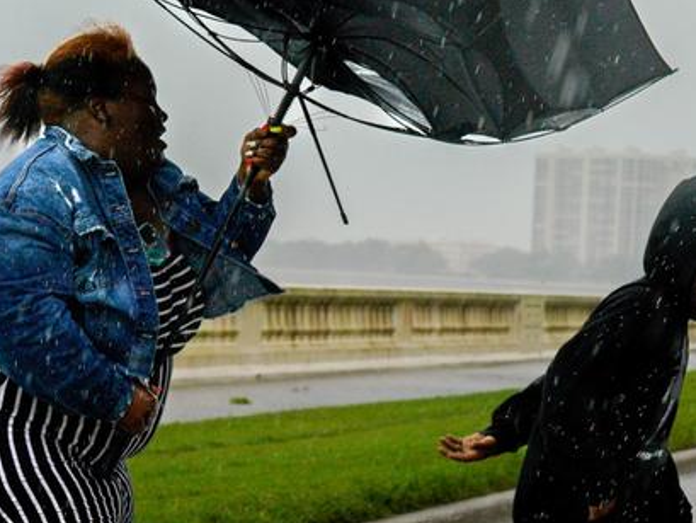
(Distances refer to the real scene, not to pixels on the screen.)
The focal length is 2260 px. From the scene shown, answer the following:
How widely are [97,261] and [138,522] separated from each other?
587 centimetres

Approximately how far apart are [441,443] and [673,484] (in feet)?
2.04

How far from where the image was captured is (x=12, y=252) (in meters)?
5.02

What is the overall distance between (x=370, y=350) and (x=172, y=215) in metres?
28.6

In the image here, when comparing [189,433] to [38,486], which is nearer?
[38,486]

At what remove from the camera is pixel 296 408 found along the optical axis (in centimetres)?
2272

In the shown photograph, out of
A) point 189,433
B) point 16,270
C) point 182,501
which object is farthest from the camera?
point 189,433

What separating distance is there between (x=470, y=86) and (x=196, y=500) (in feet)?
22.4

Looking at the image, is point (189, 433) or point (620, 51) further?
point (189, 433)

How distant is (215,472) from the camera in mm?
14131

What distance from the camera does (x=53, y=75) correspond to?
17.5 ft

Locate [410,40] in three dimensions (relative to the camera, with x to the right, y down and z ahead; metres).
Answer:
(0.15, -0.53, 5.55)

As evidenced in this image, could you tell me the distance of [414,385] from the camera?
28.8 metres

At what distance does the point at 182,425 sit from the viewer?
19.1m

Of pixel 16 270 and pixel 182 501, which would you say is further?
pixel 182 501

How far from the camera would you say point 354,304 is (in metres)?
34.0

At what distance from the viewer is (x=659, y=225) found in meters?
6.08

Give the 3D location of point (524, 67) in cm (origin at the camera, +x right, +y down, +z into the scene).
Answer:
(43, -48, 570)

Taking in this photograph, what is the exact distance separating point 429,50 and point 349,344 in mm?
27845

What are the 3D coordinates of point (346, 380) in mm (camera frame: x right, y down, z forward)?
(-22, 1537, 29359)

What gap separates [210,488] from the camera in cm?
1300

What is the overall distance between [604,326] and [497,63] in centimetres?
78

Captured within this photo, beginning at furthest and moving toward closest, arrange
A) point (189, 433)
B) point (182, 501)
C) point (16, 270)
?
point (189, 433), point (182, 501), point (16, 270)
